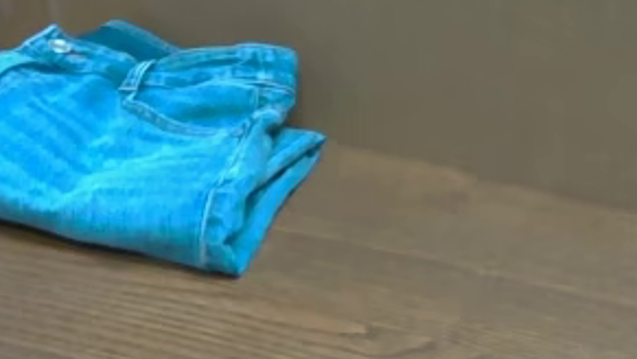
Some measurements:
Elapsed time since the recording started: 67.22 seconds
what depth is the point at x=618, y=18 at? 52.6 cm
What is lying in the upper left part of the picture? It is a folded pair of blue jeans.
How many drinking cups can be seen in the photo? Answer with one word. Zero
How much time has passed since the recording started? 67.22 seconds have passed since the recording started.
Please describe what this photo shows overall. A folded pair of bright blue jeans rests on a brown surface with a wood-grain look. Behind it is a plain, dull brown wall. The right side of the surface is empty.
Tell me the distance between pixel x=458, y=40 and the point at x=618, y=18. 12.5 cm
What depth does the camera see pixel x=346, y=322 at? 40.6 cm
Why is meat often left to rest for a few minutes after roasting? Resting helps the meat keep more of its juices when it is cut.
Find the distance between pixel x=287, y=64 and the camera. 59.2 cm
